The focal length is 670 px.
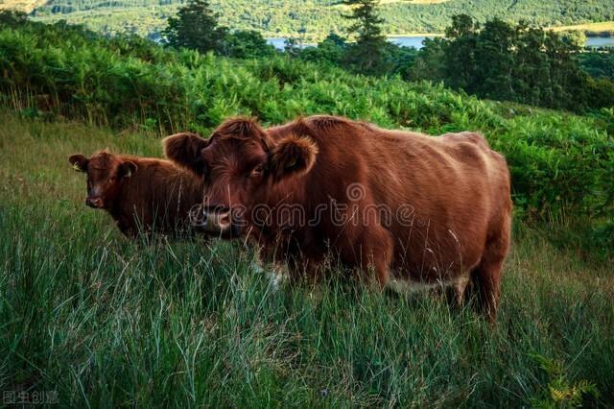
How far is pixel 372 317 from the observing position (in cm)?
439

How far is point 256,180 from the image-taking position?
16.5ft

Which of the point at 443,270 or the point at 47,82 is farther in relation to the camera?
the point at 47,82

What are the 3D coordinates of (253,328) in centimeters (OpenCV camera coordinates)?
(-31, 73, 391)

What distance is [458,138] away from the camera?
7.02m

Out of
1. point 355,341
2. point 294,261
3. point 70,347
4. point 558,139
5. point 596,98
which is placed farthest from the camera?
point 596,98

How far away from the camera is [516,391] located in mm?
3846

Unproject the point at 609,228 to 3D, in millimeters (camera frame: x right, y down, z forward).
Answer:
(4138, 321, 9141)

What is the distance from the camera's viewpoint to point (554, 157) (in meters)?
10.9

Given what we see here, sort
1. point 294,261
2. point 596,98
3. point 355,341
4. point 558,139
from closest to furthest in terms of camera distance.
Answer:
point 355,341 → point 294,261 → point 558,139 → point 596,98

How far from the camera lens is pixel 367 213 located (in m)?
5.23

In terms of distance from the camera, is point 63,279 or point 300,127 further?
point 300,127

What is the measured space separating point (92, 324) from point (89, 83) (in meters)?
11.9

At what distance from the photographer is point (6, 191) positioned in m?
7.23

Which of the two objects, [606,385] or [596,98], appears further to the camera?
[596,98]

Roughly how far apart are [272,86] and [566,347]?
14.0 meters

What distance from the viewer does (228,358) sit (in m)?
3.50

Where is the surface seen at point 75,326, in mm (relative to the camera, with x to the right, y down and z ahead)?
(-1248, 659, 3602)

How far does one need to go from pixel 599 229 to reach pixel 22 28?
19.1 m

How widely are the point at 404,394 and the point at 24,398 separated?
1.94 meters

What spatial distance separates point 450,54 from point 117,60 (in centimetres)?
3506

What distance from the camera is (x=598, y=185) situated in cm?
1031

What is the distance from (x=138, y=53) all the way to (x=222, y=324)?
777 inches
